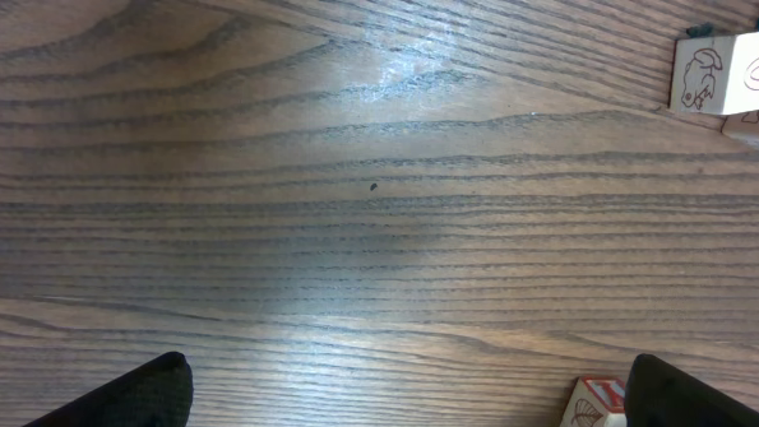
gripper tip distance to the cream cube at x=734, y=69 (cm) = 17.6
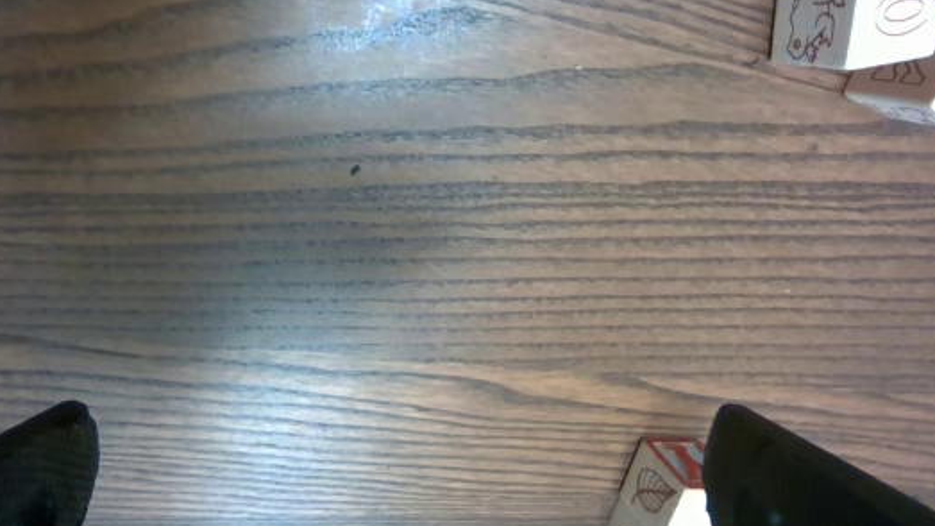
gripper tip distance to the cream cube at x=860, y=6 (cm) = 17.6
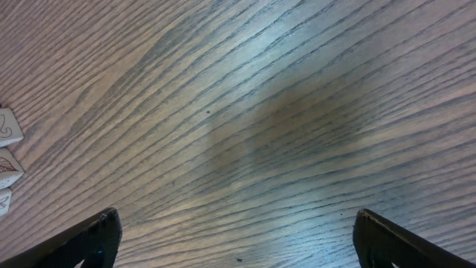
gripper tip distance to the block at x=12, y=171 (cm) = 25.3
